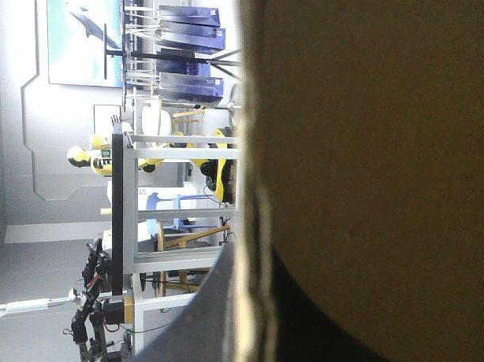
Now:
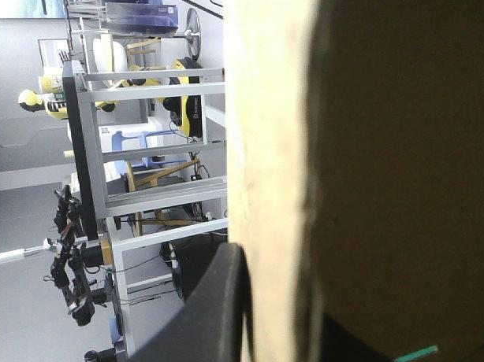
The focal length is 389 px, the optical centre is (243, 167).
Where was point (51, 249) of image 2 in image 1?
[75, 301]
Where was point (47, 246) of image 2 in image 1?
[72, 297]
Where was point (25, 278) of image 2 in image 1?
[44, 332]
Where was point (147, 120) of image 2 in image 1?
[183, 184]
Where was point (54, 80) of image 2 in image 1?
[104, 138]
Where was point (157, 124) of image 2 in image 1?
[192, 189]
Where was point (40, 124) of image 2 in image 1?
[83, 181]
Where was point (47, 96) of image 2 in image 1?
[95, 152]
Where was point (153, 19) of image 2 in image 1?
[200, 89]
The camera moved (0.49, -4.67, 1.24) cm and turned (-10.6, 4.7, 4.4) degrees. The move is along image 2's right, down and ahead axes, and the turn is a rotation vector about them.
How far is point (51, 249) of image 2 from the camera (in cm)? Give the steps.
In image 1: (75, 301)
Lens distortion: small
Without the rotation = (75, 301) rotated by (10.6, -4.7, -4.4) degrees = (53, 241)
Disparity in y = 241 - 249 = -8 px, too small to triangulate
Depth: about 230.8 cm
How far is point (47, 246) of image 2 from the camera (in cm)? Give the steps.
In image 1: (72, 297)
Lens distortion: small
Without the rotation = (72, 297) rotated by (10.6, -4.7, -4.4) degrees = (49, 238)
Disparity in y = 238 - 246 = -8 px, too small to triangulate
Depth: about 231.3 cm
